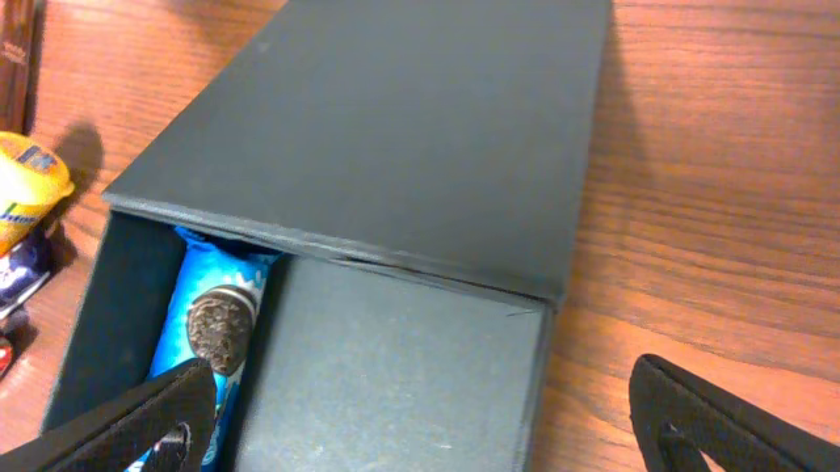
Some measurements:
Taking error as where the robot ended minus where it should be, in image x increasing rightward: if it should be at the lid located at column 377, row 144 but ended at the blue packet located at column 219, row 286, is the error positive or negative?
negative
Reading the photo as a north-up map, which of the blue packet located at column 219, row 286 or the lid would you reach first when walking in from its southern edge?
the blue packet
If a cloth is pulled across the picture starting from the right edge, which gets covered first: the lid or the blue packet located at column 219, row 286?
the lid
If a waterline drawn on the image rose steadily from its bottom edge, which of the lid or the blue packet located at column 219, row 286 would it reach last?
the lid
